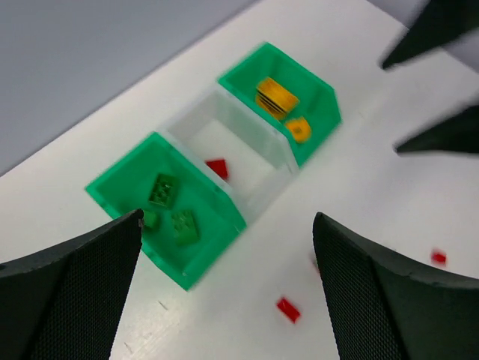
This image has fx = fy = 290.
Does the green brick at (187, 235) lie on the left-hand or right-hand side of the gripper?

Left

Robot self-check: advance 51 millimetres in gripper direction; still short of the green brick at (187, 235)? True or false?

True

